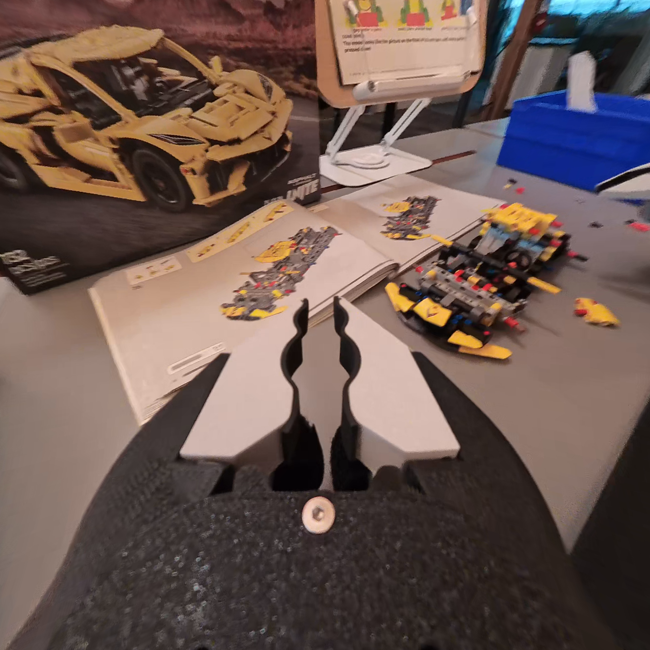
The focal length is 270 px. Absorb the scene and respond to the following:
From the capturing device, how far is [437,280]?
269 millimetres

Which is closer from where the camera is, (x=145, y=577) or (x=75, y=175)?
(x=145, y=577)

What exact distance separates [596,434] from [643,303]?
0.189m

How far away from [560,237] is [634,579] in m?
0.322

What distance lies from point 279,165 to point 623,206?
0.531 metres

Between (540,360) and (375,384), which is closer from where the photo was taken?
(375,384)

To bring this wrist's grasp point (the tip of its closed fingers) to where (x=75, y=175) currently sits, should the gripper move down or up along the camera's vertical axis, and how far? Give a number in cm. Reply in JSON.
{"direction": "up", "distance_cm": 12.3}

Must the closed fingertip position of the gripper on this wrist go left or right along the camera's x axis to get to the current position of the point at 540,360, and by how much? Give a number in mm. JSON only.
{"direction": "right", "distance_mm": 179}

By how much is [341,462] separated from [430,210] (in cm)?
38.5

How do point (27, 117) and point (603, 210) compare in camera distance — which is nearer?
point (27, 117)

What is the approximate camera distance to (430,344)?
239 mm

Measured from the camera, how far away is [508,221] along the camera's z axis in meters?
0.256

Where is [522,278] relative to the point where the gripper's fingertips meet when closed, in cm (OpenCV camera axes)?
(17.3, -2.6, 8.7)

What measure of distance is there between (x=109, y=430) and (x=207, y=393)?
0.544 feet

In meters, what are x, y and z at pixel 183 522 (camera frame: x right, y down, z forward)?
(-0.025, 0.035, 0.049)

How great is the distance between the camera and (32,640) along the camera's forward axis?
0.040m

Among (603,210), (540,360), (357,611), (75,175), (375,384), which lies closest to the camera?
(357,611)

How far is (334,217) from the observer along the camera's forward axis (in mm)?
386

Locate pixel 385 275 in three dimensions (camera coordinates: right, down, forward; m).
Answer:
(0.064, -0.053, 0.287)

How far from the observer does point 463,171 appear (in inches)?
20.96

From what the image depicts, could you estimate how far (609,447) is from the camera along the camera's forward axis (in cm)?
17.9

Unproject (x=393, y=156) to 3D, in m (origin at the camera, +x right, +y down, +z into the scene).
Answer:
(0.147, -0.362, 0.585)

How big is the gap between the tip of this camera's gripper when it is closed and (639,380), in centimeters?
26.0

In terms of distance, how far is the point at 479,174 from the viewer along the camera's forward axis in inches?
20.44

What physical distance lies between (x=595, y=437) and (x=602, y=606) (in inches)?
4.02

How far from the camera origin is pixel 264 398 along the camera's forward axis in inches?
3.05

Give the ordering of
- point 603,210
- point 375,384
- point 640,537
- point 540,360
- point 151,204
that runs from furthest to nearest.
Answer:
point 603,210 > point 151,204 > point 540,360 > point 640,537 > point 375,384
